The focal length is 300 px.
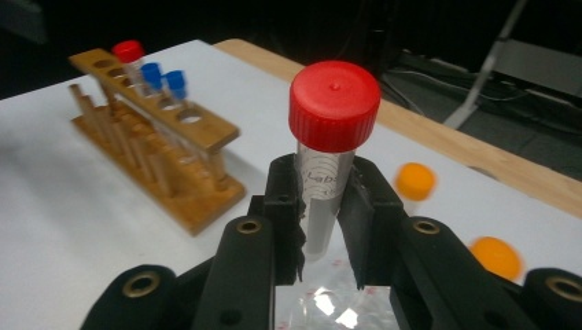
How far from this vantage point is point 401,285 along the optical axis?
76 mm

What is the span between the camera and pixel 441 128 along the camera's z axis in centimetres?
43.9

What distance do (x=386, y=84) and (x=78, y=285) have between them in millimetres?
1800

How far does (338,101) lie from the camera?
0.06 meters

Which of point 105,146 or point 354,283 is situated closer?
point 354,283

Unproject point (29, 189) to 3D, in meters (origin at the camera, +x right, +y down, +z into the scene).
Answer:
(-0.268, 0.025, 0.304)

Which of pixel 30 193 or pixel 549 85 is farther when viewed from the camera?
pixel 549 85

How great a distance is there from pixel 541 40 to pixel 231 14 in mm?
1589

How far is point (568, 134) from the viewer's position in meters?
1.47

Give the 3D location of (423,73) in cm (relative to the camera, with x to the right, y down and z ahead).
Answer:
(82.9, -56.7, 185.5)

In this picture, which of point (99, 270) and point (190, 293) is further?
point (99, 270)

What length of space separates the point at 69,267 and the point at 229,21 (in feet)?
4.58

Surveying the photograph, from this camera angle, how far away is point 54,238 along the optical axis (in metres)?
0.26

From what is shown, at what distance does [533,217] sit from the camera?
11.74 inches

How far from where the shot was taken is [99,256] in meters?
0.25

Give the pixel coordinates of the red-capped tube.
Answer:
(334,109)

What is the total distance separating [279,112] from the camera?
42.2cm

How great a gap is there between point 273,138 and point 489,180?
0.26m

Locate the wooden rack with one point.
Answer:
[157, 150]
